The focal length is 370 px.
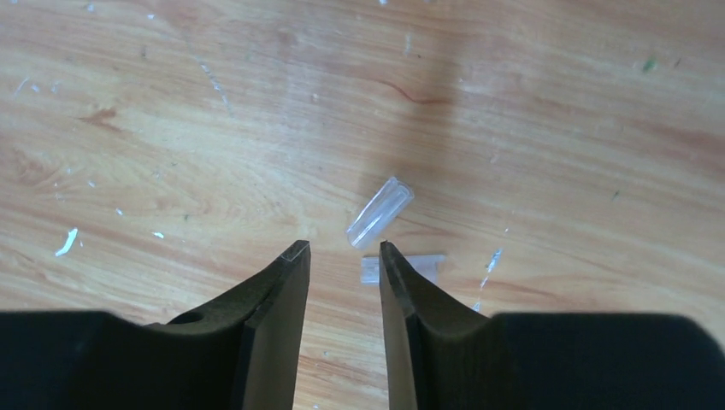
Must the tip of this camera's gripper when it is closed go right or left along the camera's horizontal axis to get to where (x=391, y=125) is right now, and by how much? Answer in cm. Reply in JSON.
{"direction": "right", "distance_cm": 2.0}

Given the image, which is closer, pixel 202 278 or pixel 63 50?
pixel 63 50

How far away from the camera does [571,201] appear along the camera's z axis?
16.6 cm

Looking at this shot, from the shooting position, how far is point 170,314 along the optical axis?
0.249m

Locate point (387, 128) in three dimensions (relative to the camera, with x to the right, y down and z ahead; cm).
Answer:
(1.3, -3.3, 16.6)

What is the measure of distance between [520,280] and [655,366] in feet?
0.562

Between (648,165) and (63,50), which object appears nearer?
(648,165)

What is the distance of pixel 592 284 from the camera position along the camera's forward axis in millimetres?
183

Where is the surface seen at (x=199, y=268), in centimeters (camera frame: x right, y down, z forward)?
(-9.8, 4.0, 22.5)

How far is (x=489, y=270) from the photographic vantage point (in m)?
0.190

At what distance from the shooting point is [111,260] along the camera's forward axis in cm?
23.5

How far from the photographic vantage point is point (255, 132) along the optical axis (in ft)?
0.584

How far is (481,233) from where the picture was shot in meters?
0.181

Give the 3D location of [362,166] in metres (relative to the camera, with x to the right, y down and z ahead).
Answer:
(0.001, -0.018, 0.176)

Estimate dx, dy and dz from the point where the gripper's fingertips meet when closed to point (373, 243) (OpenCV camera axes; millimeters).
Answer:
(13, 2, 46)

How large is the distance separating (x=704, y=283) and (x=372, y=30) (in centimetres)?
19.3

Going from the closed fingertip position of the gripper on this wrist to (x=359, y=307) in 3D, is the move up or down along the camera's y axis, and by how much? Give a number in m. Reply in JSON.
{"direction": "down", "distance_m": 0.042}

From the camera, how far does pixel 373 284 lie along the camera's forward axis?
207 millimetres

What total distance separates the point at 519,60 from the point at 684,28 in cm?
5.5

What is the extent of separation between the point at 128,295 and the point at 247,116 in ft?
0.539

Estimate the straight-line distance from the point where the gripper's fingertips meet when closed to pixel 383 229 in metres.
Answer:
0.045

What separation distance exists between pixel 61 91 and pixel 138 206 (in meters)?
0.069

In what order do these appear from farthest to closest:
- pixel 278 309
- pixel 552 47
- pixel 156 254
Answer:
pixel 156 254
pixel 552 47
pixel 278 309

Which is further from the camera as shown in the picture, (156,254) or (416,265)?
(156,254)

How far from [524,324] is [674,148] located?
16.6 centimetres

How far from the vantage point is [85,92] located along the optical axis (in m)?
0.184

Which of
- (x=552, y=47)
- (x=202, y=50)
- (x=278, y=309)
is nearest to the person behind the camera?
(x=278, y=309)
